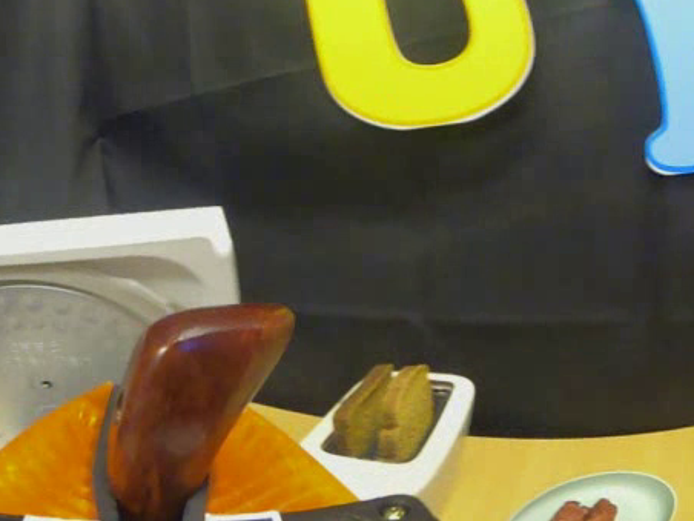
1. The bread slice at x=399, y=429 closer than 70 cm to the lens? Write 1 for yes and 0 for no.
1
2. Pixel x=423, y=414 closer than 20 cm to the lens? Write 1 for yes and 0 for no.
0
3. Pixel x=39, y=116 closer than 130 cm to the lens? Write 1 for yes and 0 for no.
1
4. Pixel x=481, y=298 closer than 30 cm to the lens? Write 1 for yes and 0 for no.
0
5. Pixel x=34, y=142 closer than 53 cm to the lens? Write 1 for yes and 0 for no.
0
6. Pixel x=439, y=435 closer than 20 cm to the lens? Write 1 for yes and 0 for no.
0
